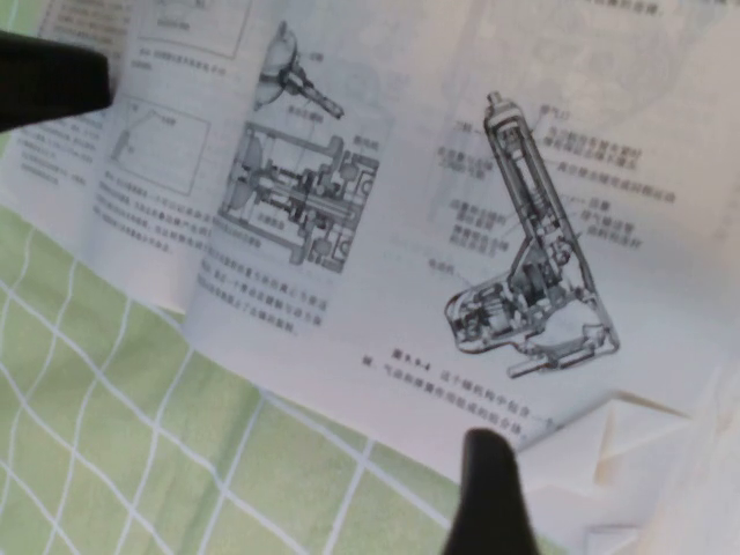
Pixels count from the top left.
Is the camera closer to point column 289, row 354 than to point column 670, row 352? (yes/no)
=> No.
Between point column 732, row 168 and point column 480, row 451, which is at greater depth?
=> Point column 732, row 168.
Estimate the distance that separates point column 670, row 352 and point column 480, row 451.
=> 8.0 centimetres.
Quick one: depth of point column 456, row 79?
=> 19.3 centimetres.
Estimate the distance between the camera and point column 362, row 346.
=> 20.6 centimetres.
